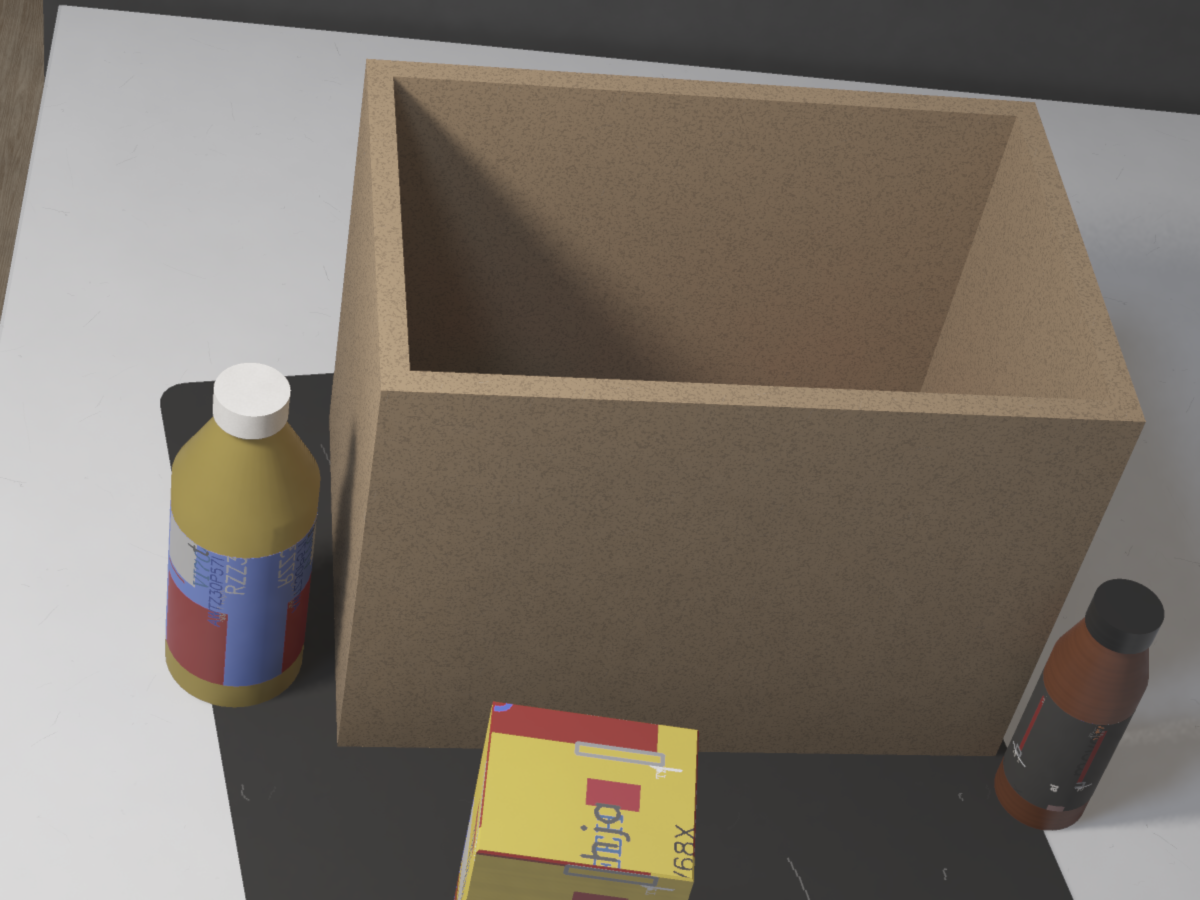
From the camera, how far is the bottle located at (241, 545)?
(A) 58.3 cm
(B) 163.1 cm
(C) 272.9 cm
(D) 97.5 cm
D
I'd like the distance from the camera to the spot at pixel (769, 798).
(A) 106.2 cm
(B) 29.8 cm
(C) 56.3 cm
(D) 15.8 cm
A
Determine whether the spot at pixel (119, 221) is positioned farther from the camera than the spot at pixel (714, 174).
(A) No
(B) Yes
B
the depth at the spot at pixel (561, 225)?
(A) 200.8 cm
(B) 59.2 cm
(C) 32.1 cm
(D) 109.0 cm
D
